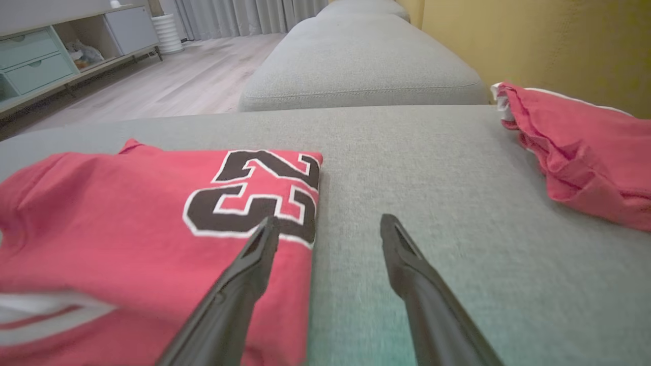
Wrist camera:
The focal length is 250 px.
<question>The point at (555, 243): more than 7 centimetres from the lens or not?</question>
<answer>Yes.</answer>
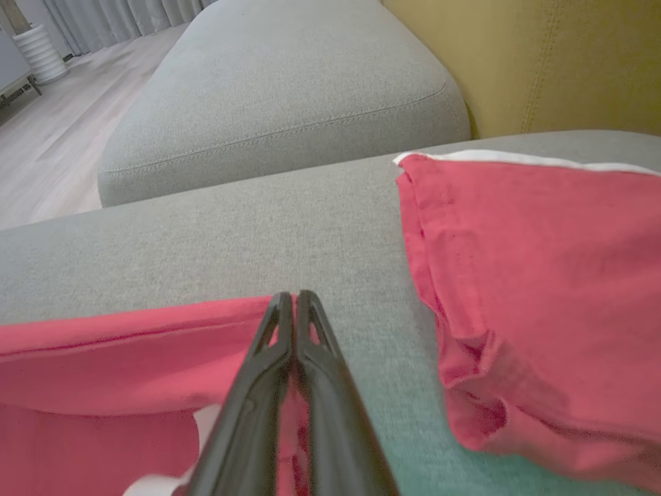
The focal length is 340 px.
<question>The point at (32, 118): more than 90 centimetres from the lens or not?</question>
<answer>Yes.</answer>
